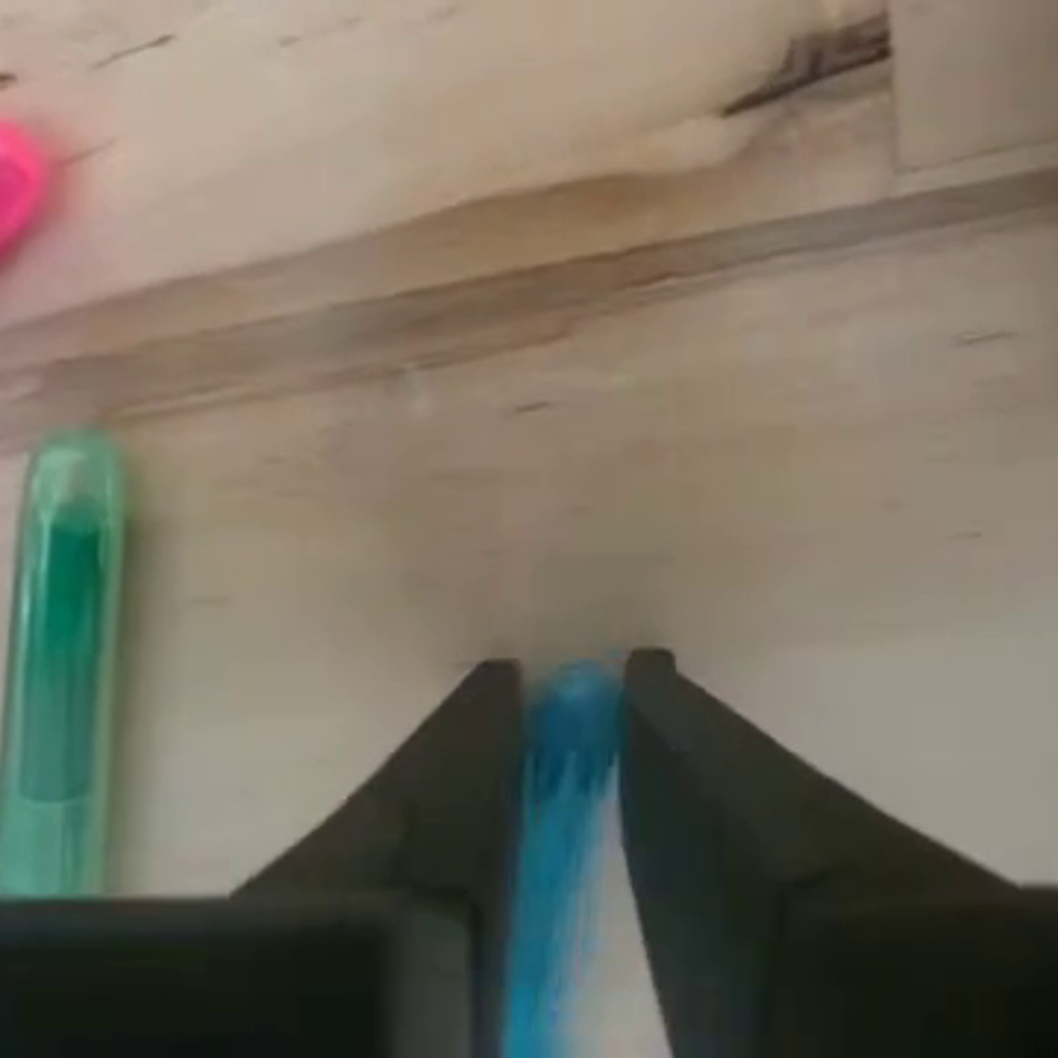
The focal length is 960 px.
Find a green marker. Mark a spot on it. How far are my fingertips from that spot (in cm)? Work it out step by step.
Where the fingertips would meet: at (571, 697), depth ≈ 10.9 cm
Green marker: at (60, 677), depth ≈ 10.2 cm
Ahead = object depth - fingertip depth = 10.2 - 10.9 = -0.7 cm
Right of the fingertips ≈ -5.6 cm
Down from the fingertips ≈ -0.3 cm
Total distance = √(ahead² + right² + down²) = √((-0.7)² + (-5.6)² + (-0.3)²) = 5.7 cm
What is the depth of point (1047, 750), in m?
0.106
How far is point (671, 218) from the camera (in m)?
0.088
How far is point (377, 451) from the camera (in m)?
0.098
